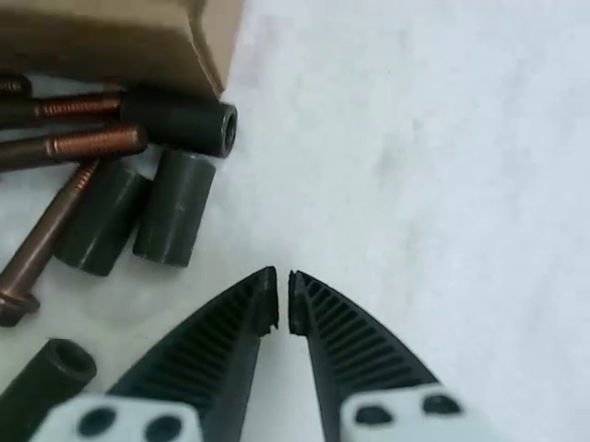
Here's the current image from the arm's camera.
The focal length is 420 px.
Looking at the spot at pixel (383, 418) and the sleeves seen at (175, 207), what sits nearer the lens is the spot at pixel (383, 418).
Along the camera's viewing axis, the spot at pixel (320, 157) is 14.8cm out.
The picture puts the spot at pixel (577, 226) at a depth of 14.0cm.
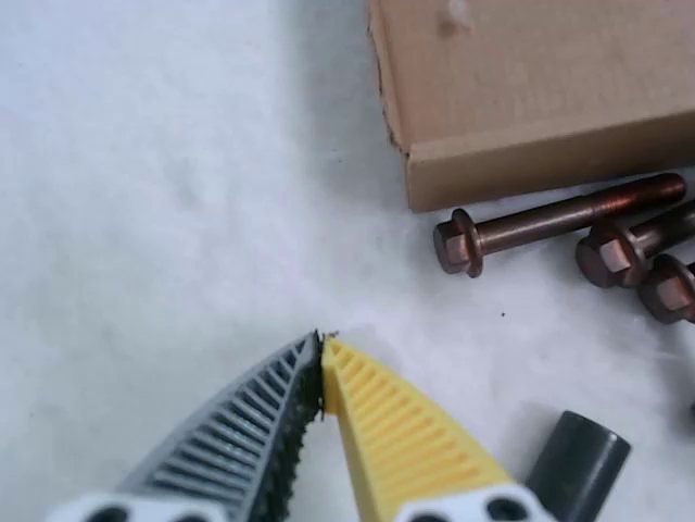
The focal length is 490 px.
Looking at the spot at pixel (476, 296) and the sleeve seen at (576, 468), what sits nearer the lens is the sleeve seen at (576, 468).
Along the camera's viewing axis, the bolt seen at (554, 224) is 12.8cm out.
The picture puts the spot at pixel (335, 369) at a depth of 11.7cm.
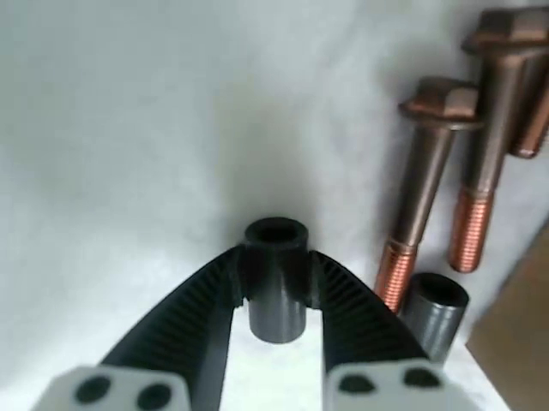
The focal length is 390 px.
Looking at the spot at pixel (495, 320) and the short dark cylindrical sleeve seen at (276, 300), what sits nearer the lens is the short dark cylindrical sleeve seen at (276, 300).
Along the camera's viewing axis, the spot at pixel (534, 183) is 15.4cm out.
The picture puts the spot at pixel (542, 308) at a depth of 15.6cm.
